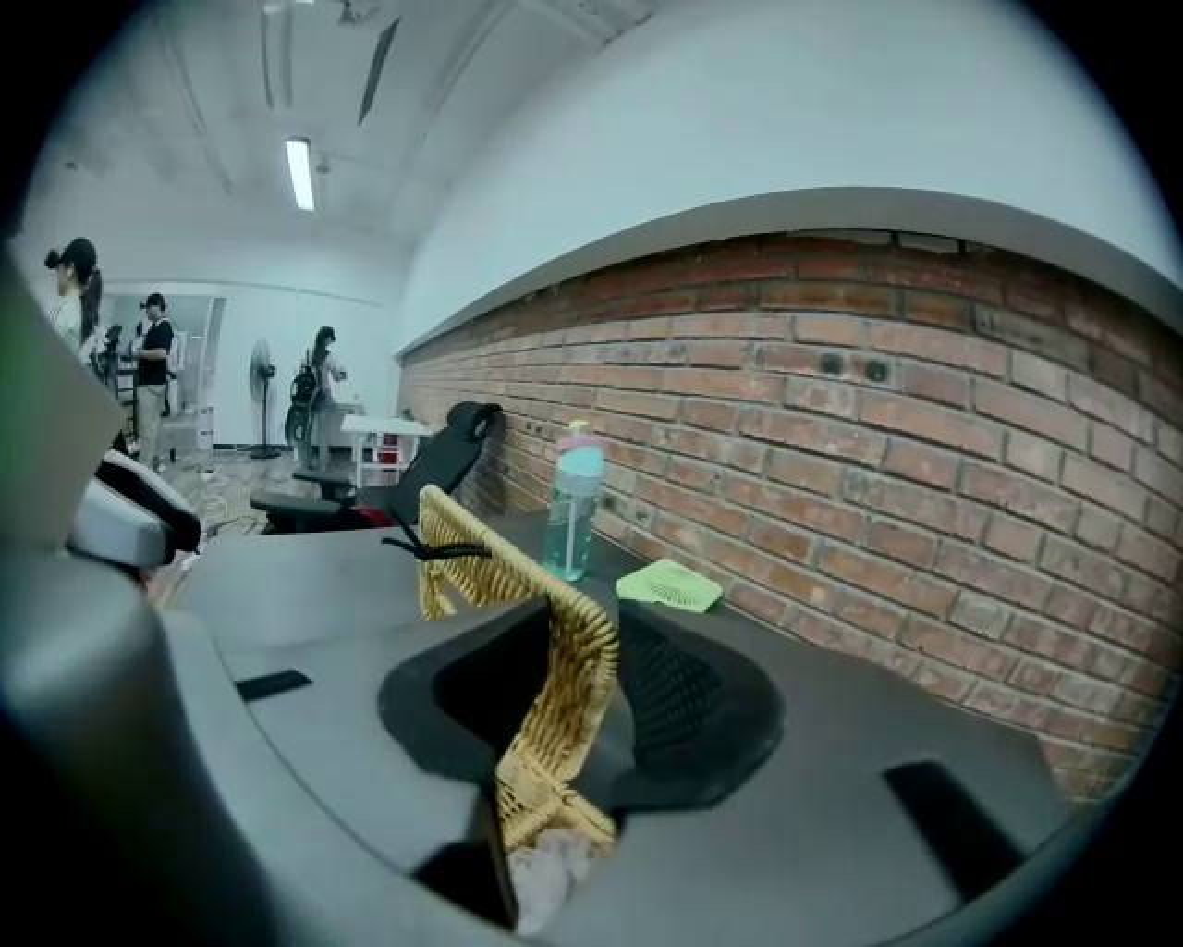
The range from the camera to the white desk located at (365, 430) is 151 centimeters.
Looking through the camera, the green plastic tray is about 46 centimeters away.
